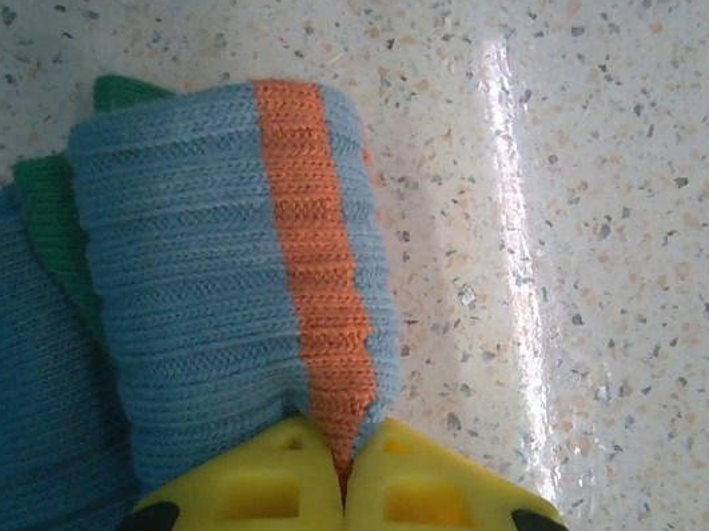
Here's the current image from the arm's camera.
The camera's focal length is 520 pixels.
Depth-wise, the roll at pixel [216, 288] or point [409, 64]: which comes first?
the roll at pixel [216, 288]

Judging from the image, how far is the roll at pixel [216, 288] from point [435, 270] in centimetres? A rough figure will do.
6 cm

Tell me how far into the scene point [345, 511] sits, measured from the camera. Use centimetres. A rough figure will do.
6 cm

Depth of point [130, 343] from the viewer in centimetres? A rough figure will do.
8 cm

